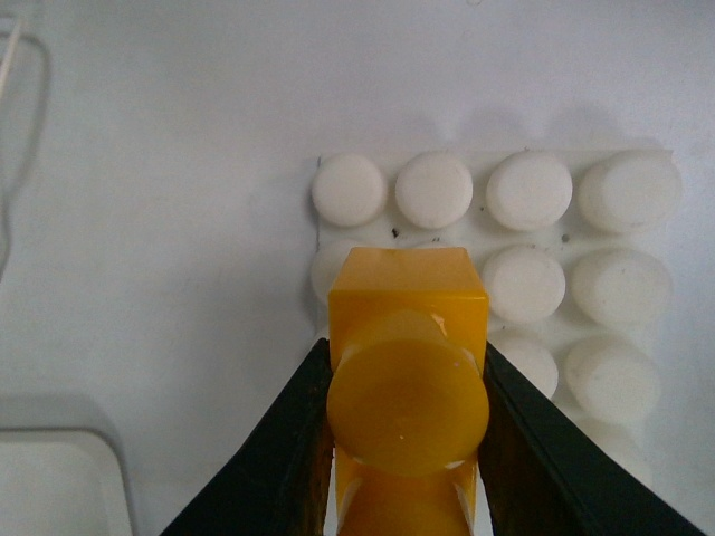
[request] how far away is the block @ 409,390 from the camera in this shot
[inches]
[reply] 2.8 in
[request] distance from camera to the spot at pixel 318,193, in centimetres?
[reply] 16.5 cm
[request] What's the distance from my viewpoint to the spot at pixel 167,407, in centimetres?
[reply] 21.7 cm
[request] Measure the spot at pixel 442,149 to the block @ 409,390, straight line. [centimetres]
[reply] 12.4 cm
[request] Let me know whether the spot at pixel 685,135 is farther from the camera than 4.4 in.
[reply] yes
